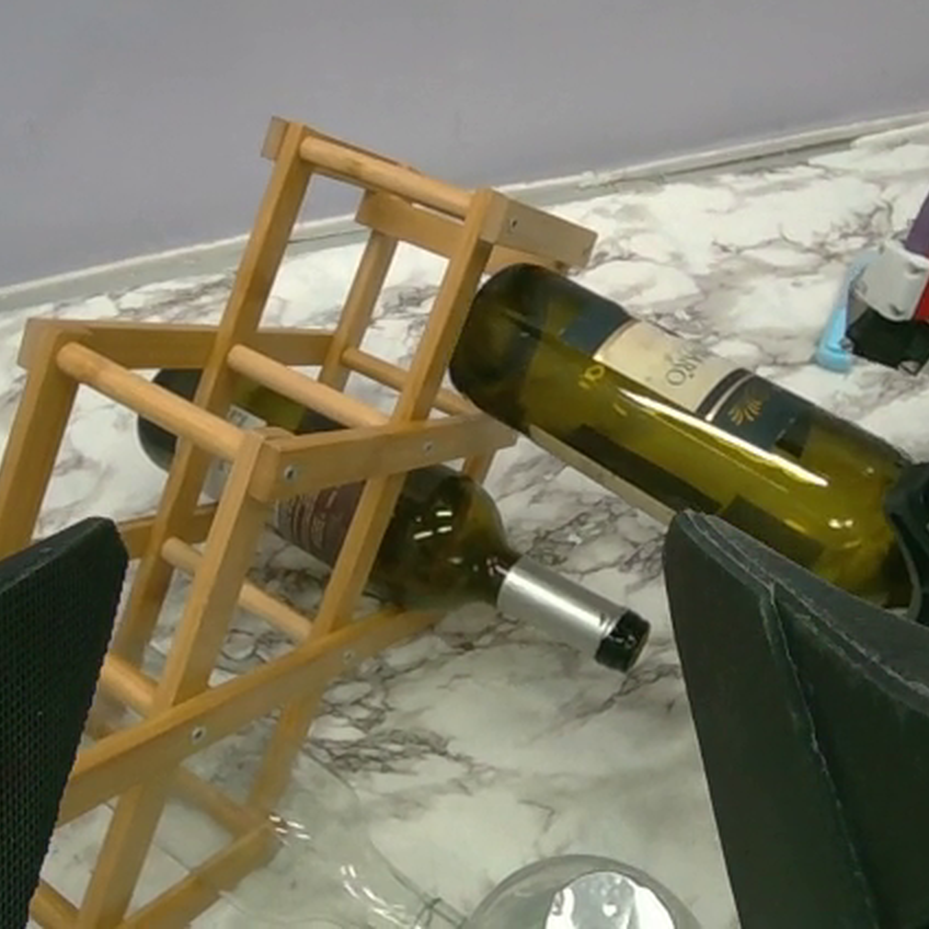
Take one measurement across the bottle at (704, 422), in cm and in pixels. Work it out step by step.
Real span ~ 6.8 cm
Edges: (657, 515), (734, 365)
Span in pixels = sqrt((734 - 657)**2 + (515 - 365)**2) = 169 px
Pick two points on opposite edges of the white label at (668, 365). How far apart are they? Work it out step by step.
Real span ~ 4.9 cm
Edges: (612, 337), (716, 389)
Span in pixels = sqrt((716 - 612)**2 + (389 - 337)**2) = 116 px
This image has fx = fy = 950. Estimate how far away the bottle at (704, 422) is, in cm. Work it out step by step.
Depth = focal length * real span / span in pixels = 950 * 6.8 / 169 = 38.2 cm
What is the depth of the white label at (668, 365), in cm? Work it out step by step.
Depth = focal length * real span / span in pixels = 950 * 4.9 / 116 = 40.1 cm
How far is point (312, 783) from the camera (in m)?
0.484
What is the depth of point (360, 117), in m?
0.715
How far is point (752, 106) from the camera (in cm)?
78.3
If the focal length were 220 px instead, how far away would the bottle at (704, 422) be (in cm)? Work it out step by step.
Depth = focal length * real span / span in pixels = 220 * 6.8 / 169 = 8.9 cm
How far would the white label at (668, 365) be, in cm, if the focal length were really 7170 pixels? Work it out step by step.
Depth = focal length * real span / span in pixels = 7170 * 4.9 / 116 = 302.9 cm
